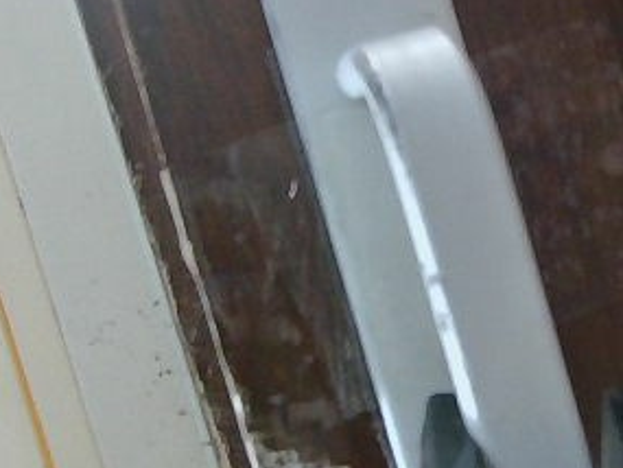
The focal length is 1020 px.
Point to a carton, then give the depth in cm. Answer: The camera can't see the carton from here.
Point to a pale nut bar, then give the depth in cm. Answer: I don't see a pale nut bar.
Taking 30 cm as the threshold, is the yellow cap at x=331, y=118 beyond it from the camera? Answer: I can't see the yellow cap here.
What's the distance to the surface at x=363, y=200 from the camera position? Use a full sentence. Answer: The surface at x=363, y=200 lies at roughly 16 cm from the camera.
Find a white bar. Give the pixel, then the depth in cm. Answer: x=447, y=232, 13 cm
